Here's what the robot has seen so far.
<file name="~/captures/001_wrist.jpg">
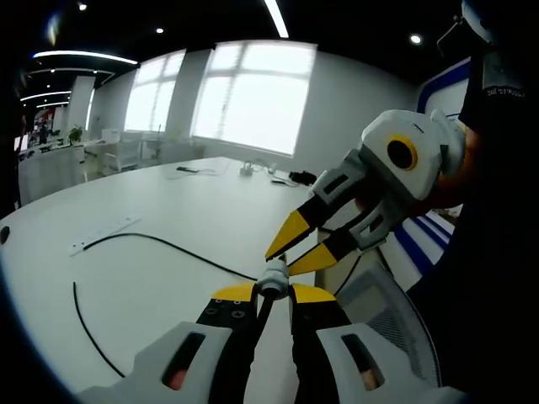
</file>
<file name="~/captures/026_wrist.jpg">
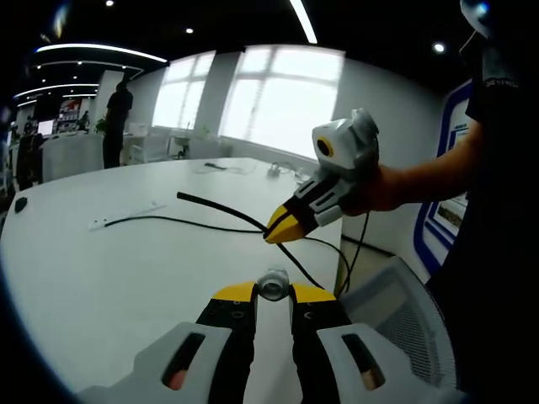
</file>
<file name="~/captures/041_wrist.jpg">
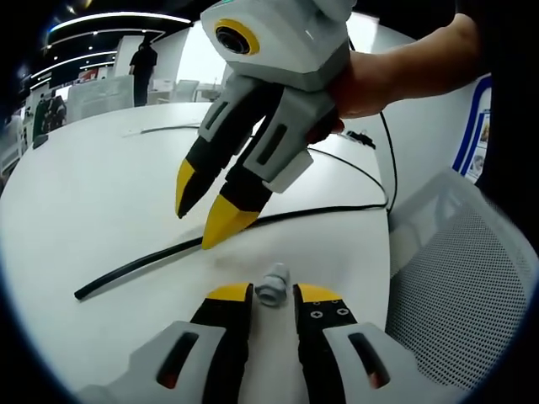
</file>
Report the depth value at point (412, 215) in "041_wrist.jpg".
0.26 meters

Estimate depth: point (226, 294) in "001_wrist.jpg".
0.09 meters

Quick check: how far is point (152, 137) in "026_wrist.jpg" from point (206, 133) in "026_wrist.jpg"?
1.07 meters

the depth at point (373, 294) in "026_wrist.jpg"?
0.27 meters

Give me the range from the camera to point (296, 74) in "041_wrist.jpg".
0.07 meters

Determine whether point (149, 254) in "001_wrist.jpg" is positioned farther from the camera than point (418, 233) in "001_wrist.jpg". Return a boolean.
false

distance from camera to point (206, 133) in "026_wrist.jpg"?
3.02 meters

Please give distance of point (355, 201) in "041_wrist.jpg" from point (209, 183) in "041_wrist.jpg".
0.27 meters

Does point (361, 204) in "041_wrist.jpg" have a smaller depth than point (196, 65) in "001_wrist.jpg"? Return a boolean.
true

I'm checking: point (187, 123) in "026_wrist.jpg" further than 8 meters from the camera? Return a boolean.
false

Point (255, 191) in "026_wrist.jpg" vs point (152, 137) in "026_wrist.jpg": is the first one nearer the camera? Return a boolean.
true

